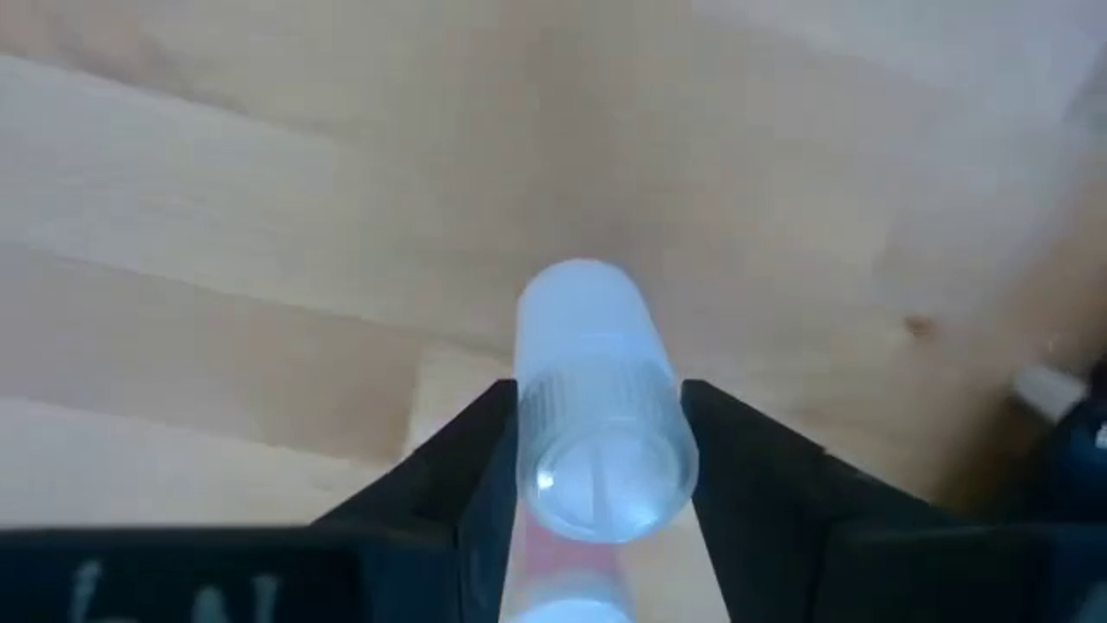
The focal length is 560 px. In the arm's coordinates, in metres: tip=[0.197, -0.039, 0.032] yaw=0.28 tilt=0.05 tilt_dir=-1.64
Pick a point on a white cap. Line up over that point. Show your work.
White cap: at (595, 459)
Spot straight below the gripper: (604, 402)
Gap right in the image ≈ -0.003 m
Gap up in the image ≈ 0.003 m
Image right, in the arm's axes = (cos(yaw), sin(yaw)) = (cos(0.28), sin(0.28)) = (0.961, 0.276)
Image up, in the arm's axes = (-sin(yaw), cos(yaw)) = (-0.276, 0.961)
Move = gap right × image right + gap up × image up = -0.003 × (0.961, 0.276) + 0.003 × (-0.276, 0.961) = (-0.004, 0.002) m
Goal = tip + move = (0.197, -0.039) + (-0.004, 0.002) = (0.193, -0.037) m
Length of the move = √((-0.004)² + 0.002²) = 0.004 m
Lined up before moving (within 0.02 m)? 0.004 < 0.02, so yes
